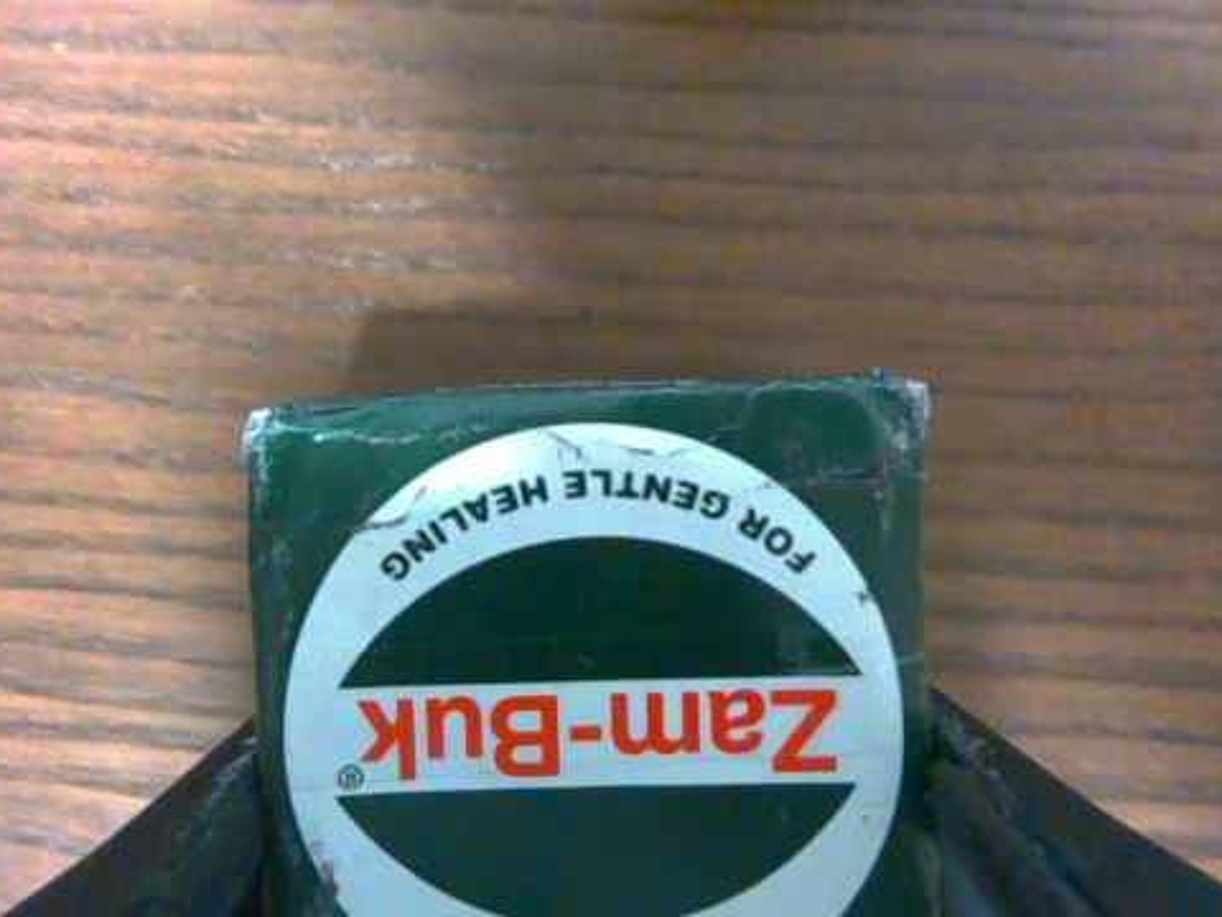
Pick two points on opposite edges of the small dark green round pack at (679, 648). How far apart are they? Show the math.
True size ≈ 5.8 cm
Edges: (259, 655), (921, 644)
Size in the image = sqrt((921 - 259)^2 + (655 - 644)^2) = 662 px
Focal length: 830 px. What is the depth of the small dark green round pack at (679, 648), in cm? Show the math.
Depth = focal length * true size / size in the image = 830 * 5.8 / 662 = 7.3 cm
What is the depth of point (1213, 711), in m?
0.104
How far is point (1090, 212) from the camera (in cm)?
10.6
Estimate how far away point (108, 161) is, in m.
0.105
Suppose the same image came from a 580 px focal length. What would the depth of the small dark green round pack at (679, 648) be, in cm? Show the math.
Depth = focal length * true size / size in the image = 580 * 5.8 / 662 = 5.1 cm
